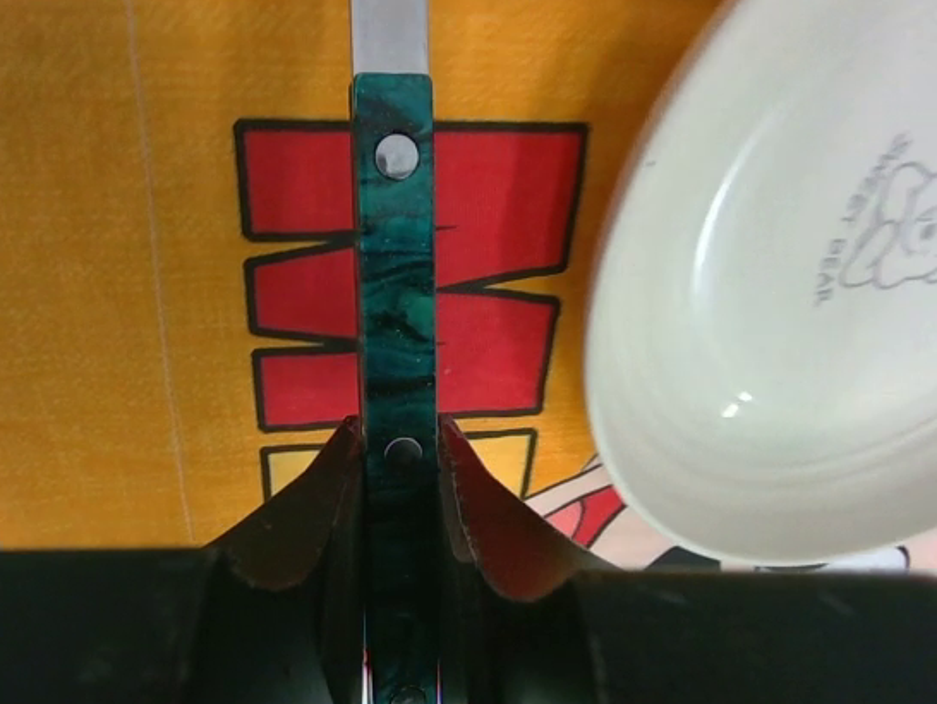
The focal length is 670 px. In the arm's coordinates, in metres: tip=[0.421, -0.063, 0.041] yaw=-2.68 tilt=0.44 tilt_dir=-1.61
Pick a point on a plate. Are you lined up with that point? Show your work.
Plate: at (762, 327)
Going straight down, the gripper lands at: (384, 390)
Gap right in the picture: about 0.103 m
Gap up in the picture: about 0.007 m
Picture right, in the arm's axes = (cos(yaw), sin(yaw)) = (cos(-2.68), sin(-2.68)) = (-0.895, -0.445)
Picture up, in the arm's axes = (-sin(yaw), cos(yaw)) = (0.445, -0.895)
Move = gap right * picture right + gap up * picture up = 0.103 * (-0.895, -0.445) + 0.007 * (0.445, -0.895) = (-0.089, -0.052) m
Goal = tip + move = (0.421, -0.063) + (-0.089, -0.052) = (0.332, -0.115) m
Length of the move = sqrt((-0.089)^2 + (-0.052)^2) = 0.103 m
Lined up (within 0.02 m)? 0.103 >= 0.02, so no
